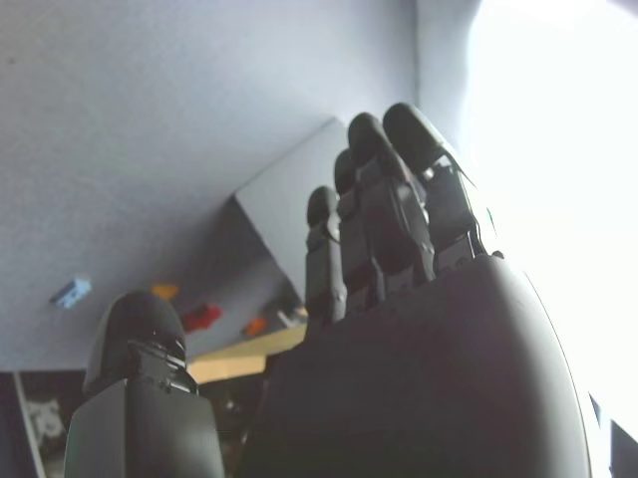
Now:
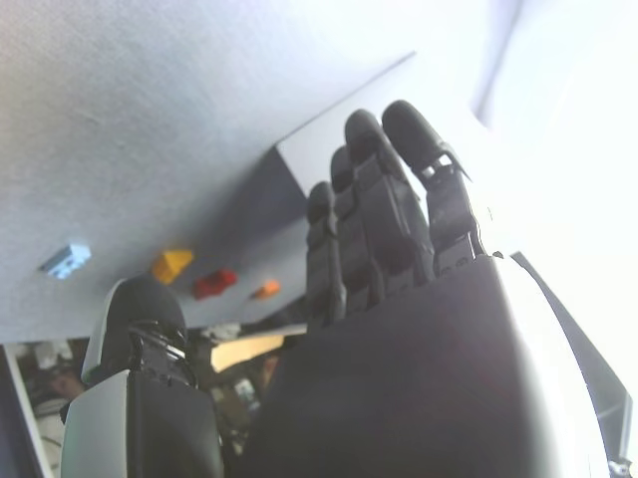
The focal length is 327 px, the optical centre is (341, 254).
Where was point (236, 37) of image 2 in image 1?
[188, 123]
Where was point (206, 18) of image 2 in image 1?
[164, 114]
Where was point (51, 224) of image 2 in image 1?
[60, 262]
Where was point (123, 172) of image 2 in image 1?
[114, 220]
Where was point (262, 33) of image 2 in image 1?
[206, 119]
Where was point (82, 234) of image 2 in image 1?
[84, 270]
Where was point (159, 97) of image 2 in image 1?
[136, 166]
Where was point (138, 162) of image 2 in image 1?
[124, 212]
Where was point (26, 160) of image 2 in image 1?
[44, 214]
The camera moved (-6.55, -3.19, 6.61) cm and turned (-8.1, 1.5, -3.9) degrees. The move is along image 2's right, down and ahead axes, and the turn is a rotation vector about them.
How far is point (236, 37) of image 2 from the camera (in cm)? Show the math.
In image 1: (188, 123)
Lens distortion: small
Without the rotation = (188, 123) rotated by (8.1, -1.5, 3.9) degrees = (177, 52)
Shift in x = 177 - 236 = -59 px
Pixels from centre = 177 - 341 = -164 px
Depth = (focal length * move right - pixels from centre * move ahead) / shift = (327 * (-6.55) - (-164) * 6.61) / (-59) = (-2141.85 - (-1084.04)) / (-59) = -1057.81 / (-59) = 17.9 cm
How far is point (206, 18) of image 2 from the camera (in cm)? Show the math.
In image 1: (164, 114)
Lens distortion: small
Without the rotation = (164, 114) rotated by (8.1, -1.5, 3.9) degrees = (151, 39)
Shift in x = 151 - 206 = -55 px
Pixels from centre = 151 - 341 = -190 px
Depth = (focal length * move right - pixels from centre * move ahead) / shift = (327 * (-6.55) - (-190) * 6.61) / (-55) = (-2141.85 - (-1255.9)) / (-55) = -885.95 / (-55) = 16.1 cm
